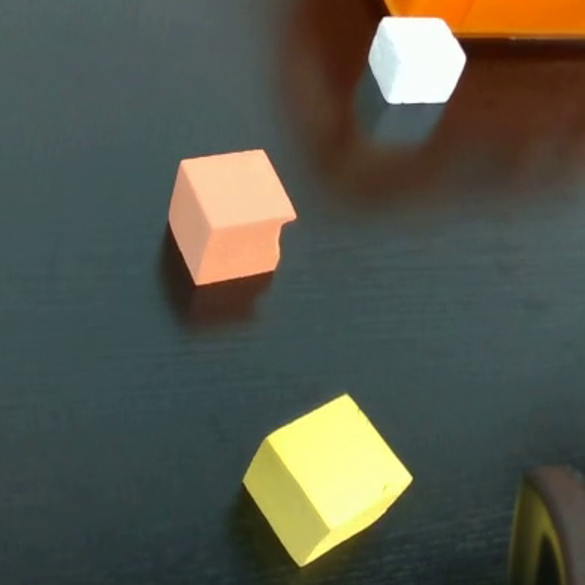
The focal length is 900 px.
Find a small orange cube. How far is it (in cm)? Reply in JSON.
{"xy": [232, 207], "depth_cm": 35.4}
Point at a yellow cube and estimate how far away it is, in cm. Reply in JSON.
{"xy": [325, 476], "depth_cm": 29.2}
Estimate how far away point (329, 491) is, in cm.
28.9
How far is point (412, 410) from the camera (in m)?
0.36
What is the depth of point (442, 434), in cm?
35.5
